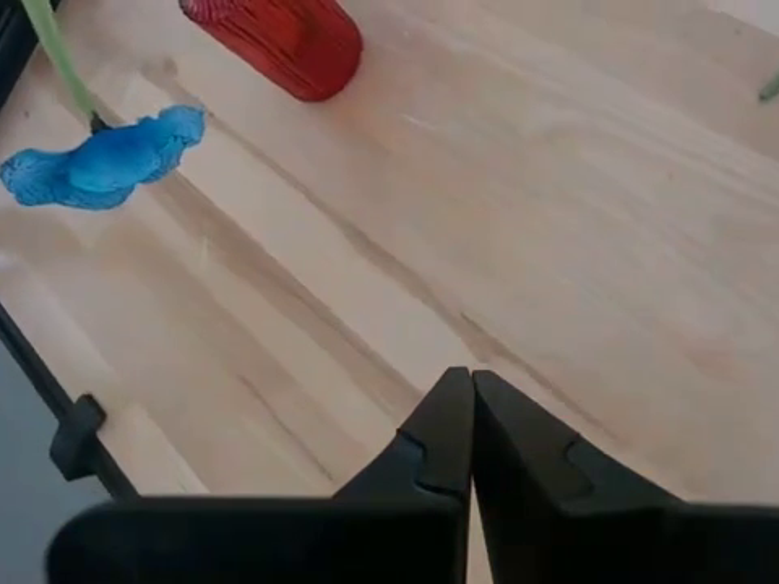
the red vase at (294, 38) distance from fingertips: 23.3 centimetres
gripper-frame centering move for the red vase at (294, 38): 7.8 centimetres left, 8.4 centimetres up
